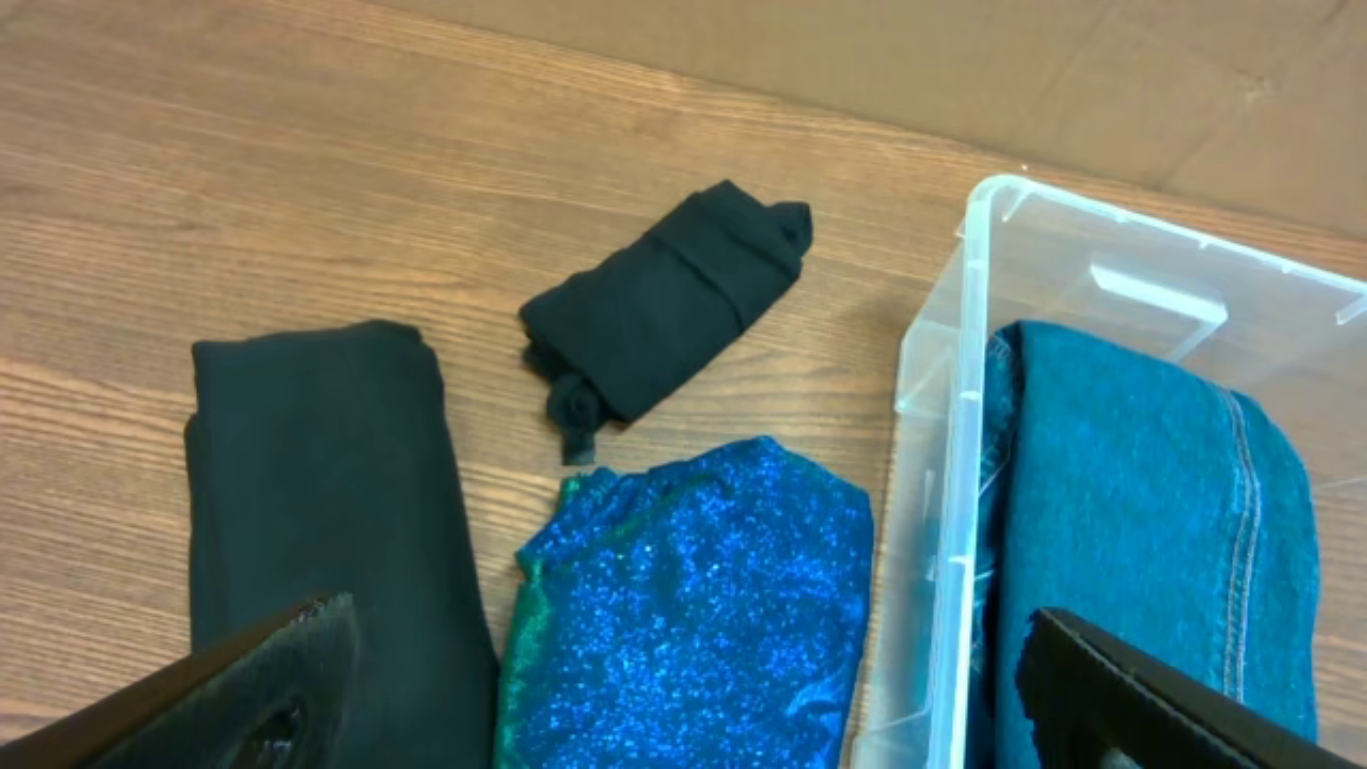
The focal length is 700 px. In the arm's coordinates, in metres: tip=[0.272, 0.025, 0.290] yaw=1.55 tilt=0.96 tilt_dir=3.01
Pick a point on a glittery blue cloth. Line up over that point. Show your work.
Glittery blue cloth: at (690, 620)
Spot straight below the gripper: (597, 714)
Gap right in the image ≈ 0.040 m
Gap up in the image ≈ 0.041 m
Image right, in the arm's axes = (cos(yaw), sin(yaw)) = (cos(1.55), sin(1.55)) = (0.021, 1.000)
Image up, in the arm's axes = (-sin(yaw), cos(yaw)) = (-1.000, 0.021)
Move = gap right × image right + gap up × image up = 0.040 × (0.021, 1.000) + 0.041 × (-1.000, 0.021) = (-0.040, 0.041) m
Target = tip + move = (0.272, 0.025) + (-0.040, 0.041) = (0.232, 0.066) m
Distance to move = √((-0.040)² + 0.041²) = 0.057 m
Lined up to begin with (within 0.02 m)? 0.057 ≥ 0.02, so no
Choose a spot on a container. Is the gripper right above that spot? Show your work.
Container: at (1075, 263)
Spot straight below the gripper: (597, 714)
Gap right in the image ≈ 0.270 m
Gap up in the image ≈ 0.252 m
Image right, in the arm's axes = (cos(yaw), sin(yaw)) = (cos(1.55), sin(1.55)) = (0.021, 1.000)
Image up, in the arm's axes = (-sin(yaw), cos(yaw)) = (-1.000, 0.021)
Move = gap right × image right + gap up × image up = 0.270 × (0.021, 1.000) + 0.252 × (-1.000, 0.021) = (-0.246, 0.275) m
Target = tip + move = (0.272, 0.025) + (-0.246, 0.275) = (0.026, 0.300) m
Distance to move = √((-0.246)² + 0.275²) = 0.369 m
Lined up (within 0.02 m)? 0.369 ≥ 0.02, so no
